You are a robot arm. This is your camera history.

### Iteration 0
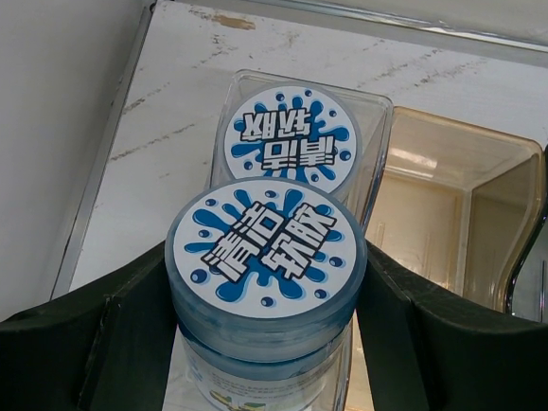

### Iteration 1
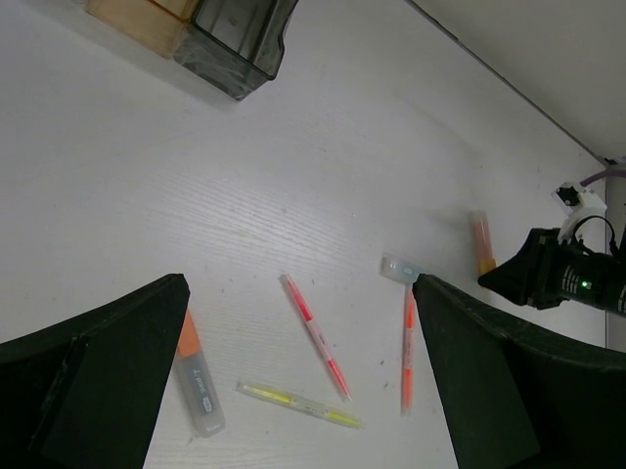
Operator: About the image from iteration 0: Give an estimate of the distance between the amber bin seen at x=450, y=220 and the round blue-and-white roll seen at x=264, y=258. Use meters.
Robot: roughly 0.173 meters
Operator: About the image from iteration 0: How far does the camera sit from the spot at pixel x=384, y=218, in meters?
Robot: roughly 0.229 meters
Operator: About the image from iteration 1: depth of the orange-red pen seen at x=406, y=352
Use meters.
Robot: roughly 0.461 meters
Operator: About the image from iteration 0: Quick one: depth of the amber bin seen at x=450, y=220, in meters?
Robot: roughly 0.232 meters
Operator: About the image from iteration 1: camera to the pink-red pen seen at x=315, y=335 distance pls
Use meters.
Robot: roughly 0.393 meters
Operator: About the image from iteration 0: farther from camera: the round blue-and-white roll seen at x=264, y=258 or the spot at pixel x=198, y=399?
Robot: the spot at pixel x=198, y=399
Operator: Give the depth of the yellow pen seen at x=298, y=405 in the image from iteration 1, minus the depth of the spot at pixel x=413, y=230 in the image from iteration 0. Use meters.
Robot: 0.152 meters
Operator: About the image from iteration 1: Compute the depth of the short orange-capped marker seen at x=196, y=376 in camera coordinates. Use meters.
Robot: roughly 0.323 meters
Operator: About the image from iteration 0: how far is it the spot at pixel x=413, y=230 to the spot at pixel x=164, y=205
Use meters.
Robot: roughly 0.155 meters
